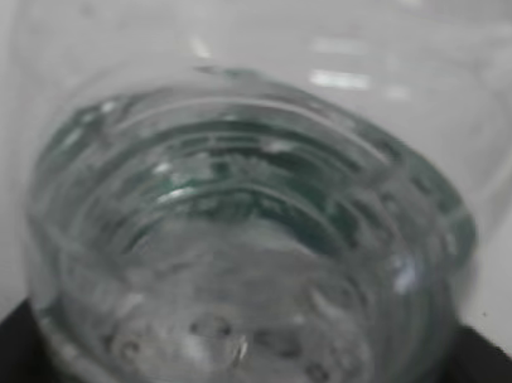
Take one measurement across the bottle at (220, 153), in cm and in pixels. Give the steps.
Actual span ≈ 20.0 cm
Endpoints: (15, 153), (510, 153)
Span in pixels = 510 − 15 = 495 px
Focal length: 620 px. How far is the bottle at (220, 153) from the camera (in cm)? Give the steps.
Distance = focal length × actual span ÷ span in pixels = 620 × 20.0 ÷ 495 = 25.1 cm
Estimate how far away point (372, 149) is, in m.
0.252
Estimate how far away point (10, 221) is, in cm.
21.2
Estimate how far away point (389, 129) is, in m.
0.268
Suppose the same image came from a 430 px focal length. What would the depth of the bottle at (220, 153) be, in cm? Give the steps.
Distance = focal length × actual span ÷ span in pixels = 430 × 20.0 ÷ 495 = 17.4 cm
